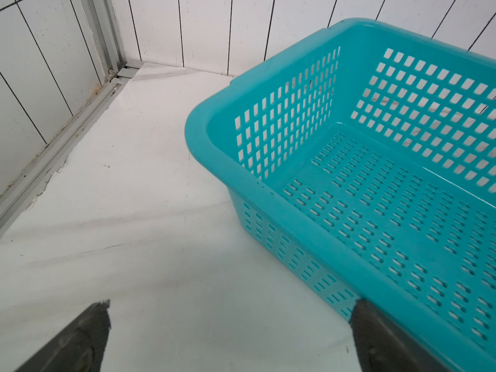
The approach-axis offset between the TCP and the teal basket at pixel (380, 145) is 20.7 centimeters.
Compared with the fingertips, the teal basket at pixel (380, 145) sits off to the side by 18.2 centimeters right.
